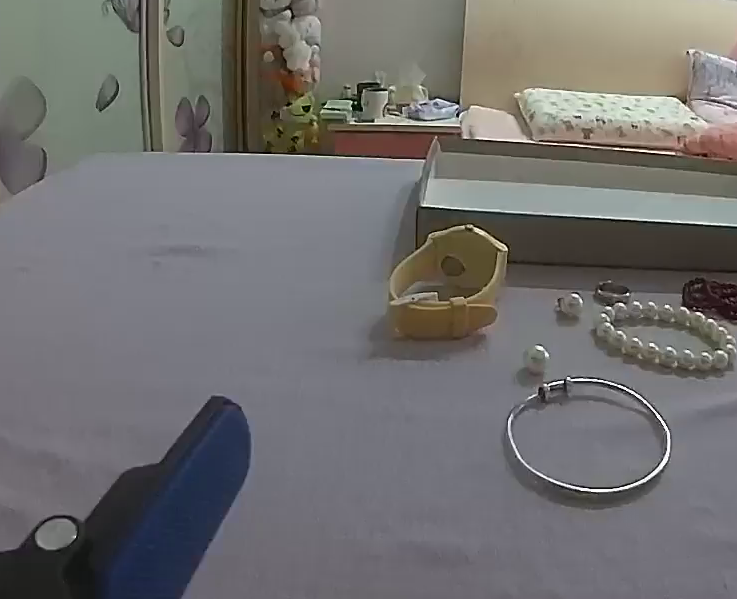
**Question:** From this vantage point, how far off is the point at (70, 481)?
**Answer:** 22.0 cm

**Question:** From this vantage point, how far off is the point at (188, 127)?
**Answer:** 187.6 cm

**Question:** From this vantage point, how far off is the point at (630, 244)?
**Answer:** 37.3 cm

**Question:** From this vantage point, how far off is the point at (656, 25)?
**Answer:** 206.9 cm

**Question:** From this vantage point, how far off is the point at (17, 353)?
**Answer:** 29.9 cm

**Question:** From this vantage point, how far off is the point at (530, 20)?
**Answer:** 212.9 cm

